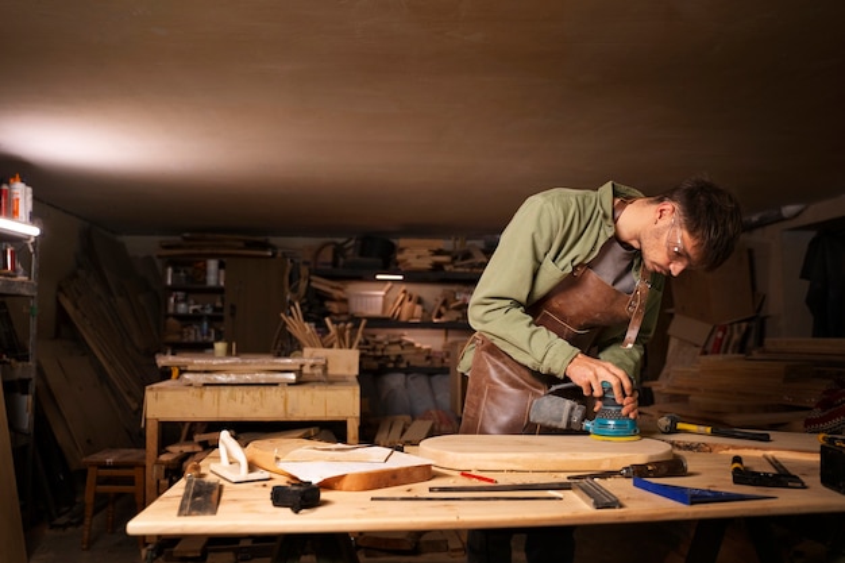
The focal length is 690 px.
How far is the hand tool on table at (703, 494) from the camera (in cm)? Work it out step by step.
Endpoints: (632, 478), (775, 498)
Actual size ≈ 34.4 cm
Apparent size = √((775 - 632)² + (498 - 478)²) = 144 px
Depth = focal length × actual size / apparent size = 690 × 34.4 / 144 = 164.8 cm
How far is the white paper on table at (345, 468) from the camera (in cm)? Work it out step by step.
Endpoints: (280, 469), (431, 464)
Actual size ≈ 38.2 cm
Apparent size = √((431 - 280)² + (469 - 464)²) = 151 px
Depth = focal length × actual size / apparent size = 690 × 38.2 / 151 = 174.6 cm
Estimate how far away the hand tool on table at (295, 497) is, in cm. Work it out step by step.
Endpoints: (270, 500), (320, 495)
Actual size ≈ 10.8 cm
Apparent size = √((320 - 270)² + (500 - 495)²) = 50 px
Depth = focal length × actual size / apparent size = 690 × 10.8 / 50 = 149.0 cm
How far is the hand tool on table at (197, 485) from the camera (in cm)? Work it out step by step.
Endpoints: (198, 462), (198, 516)
Actual size ≈ 11.9 cm
Apparent size = 516 - 462 = 54 px
Depth = focal length × actual size / apparent size = 690 × 11.9 / 54 = 152.1 cm
